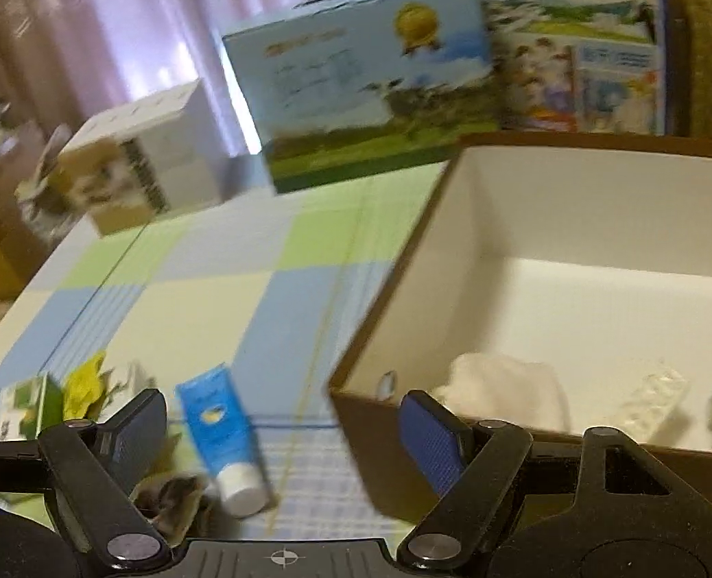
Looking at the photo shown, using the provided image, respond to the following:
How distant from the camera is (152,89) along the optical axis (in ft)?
4.941

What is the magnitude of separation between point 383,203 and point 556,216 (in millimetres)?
209

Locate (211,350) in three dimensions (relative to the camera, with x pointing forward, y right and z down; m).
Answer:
(0.426, -0.123, 0.053)

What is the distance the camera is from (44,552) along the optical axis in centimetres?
4.8

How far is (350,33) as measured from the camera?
1.588 ft

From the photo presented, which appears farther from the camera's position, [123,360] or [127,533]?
[123,360]

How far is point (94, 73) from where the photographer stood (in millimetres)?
1465

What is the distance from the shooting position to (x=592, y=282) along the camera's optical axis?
38.7 cm

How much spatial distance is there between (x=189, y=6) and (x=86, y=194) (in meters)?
1.028

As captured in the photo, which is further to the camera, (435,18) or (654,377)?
(435,18)

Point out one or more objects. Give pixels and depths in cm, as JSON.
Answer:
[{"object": "white cloth", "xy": [504, 398], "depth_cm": 27.2}, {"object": "blue tube", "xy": [219, 436], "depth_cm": 33.7}]

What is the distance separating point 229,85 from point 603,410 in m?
1.464

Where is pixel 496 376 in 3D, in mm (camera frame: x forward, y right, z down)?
(283, 81, 50)

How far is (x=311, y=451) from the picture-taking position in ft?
1.086

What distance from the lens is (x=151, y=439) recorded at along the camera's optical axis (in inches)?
4.47

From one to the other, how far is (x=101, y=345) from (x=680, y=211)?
52.5 cm

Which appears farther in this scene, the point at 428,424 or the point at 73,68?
the point at 73,68

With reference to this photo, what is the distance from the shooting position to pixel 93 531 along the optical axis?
0.057 m
